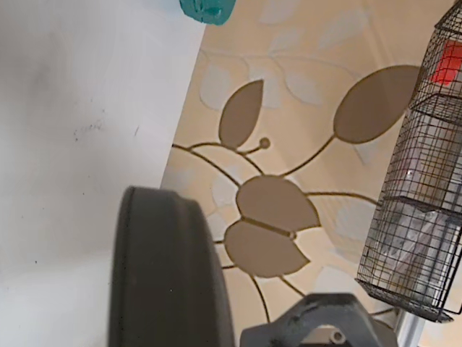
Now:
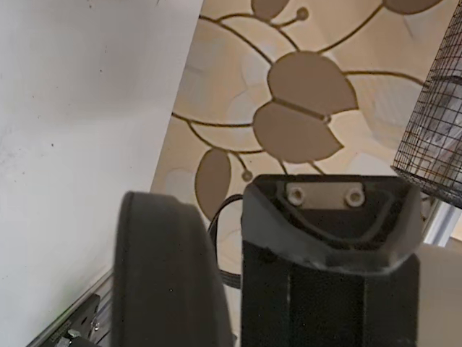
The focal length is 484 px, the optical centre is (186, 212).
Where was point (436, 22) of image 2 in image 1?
[382, 150]
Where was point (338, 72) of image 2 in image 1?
[300, 193]
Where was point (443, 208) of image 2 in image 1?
[408, 319]
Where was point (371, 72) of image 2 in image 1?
[329, 193]
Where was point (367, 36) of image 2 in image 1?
[323, 162]
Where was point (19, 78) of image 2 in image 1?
[10, 202]
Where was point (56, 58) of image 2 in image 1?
[43, 183]
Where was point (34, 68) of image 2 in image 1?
[24, 192]
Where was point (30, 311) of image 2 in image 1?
out of view
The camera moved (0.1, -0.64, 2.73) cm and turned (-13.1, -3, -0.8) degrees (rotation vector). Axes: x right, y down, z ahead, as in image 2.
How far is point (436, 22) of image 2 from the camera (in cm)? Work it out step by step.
Match in image 1: (382, 150)
Lens distortion: small, but non-square pixels can throw off triangulation
Depth: about 64.8 cm
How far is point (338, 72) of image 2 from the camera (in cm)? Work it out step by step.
Match in image 1: (300, 193)
Lens distortion: small, but non-square pixels can throw off triangulation
Depth: about 69.2 cm
